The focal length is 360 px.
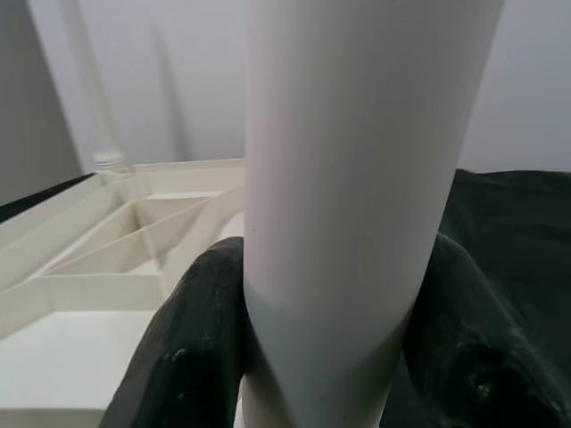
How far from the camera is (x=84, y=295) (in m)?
0.26

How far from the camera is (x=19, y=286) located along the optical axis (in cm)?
25.7

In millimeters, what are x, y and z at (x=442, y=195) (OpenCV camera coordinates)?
(26, -2, 60)

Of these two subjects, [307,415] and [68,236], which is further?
[68,236]

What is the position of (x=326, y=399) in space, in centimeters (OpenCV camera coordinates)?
(0.8, 3.6, 6.7)

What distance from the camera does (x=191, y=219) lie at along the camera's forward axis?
38.7cm

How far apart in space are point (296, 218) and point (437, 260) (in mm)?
30

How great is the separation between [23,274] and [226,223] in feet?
0.64

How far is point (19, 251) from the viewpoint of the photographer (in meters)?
0.34

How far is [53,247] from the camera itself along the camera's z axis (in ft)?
1.20

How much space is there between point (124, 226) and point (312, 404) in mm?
366

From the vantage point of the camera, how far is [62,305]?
260 millimetres

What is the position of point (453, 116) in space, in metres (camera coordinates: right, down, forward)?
(0.026, -0.014, 0.055)

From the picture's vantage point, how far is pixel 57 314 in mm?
259

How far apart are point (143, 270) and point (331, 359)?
29.6cm

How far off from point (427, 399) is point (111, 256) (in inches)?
12.22

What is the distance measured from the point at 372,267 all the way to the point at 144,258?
0.32 m

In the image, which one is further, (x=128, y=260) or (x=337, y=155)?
(x=128, y=260)

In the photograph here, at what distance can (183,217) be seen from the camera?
1.255ft

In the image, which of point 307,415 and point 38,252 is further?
point 38,252

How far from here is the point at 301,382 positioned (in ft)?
0.22
